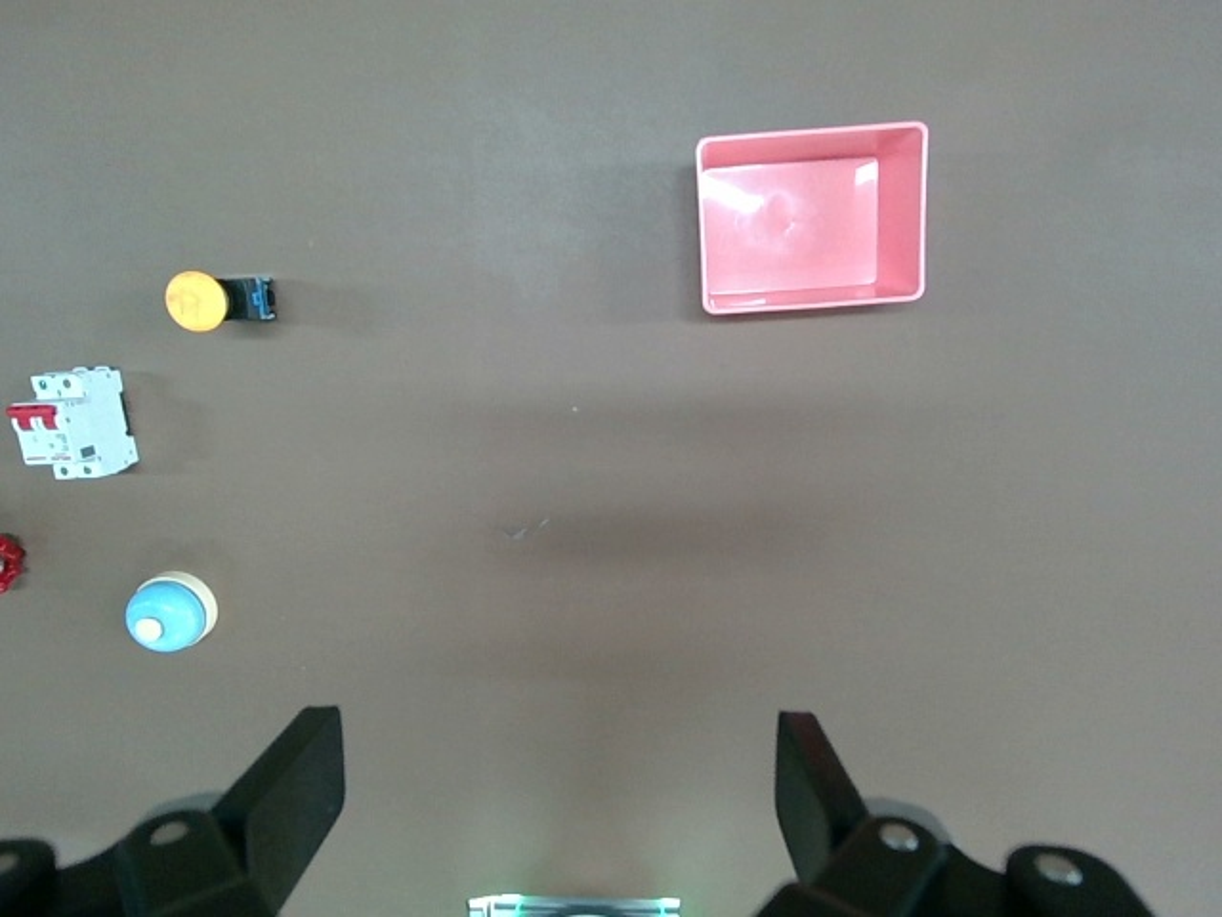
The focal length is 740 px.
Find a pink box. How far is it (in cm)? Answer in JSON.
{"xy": [812, 214], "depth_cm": 52.9}
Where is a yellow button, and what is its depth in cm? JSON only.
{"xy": [197, 304], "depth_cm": 47.8}
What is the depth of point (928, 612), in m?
0.60
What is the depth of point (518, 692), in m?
0.63
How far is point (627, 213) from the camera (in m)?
0.53
